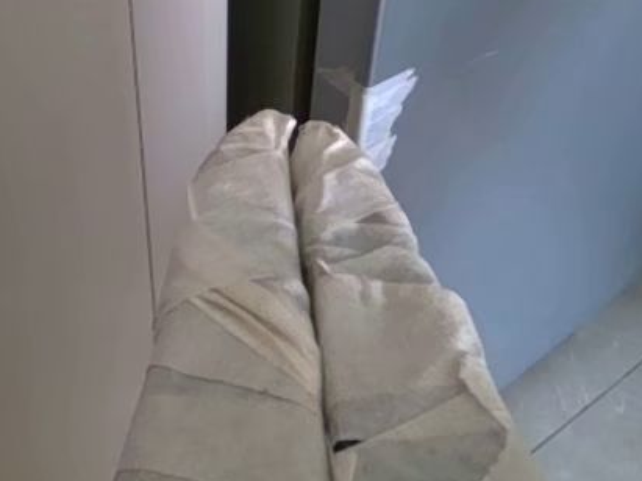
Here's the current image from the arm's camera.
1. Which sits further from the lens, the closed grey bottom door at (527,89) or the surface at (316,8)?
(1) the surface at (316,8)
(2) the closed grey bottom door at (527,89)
2
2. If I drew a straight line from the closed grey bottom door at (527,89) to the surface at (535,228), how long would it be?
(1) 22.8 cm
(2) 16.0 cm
1
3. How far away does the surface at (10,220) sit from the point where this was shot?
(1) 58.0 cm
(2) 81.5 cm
1
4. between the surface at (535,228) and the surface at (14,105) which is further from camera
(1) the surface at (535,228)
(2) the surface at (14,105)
1
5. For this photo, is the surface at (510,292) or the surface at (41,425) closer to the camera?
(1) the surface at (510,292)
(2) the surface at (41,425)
2
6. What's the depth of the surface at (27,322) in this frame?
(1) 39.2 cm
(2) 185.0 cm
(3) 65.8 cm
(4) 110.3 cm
3
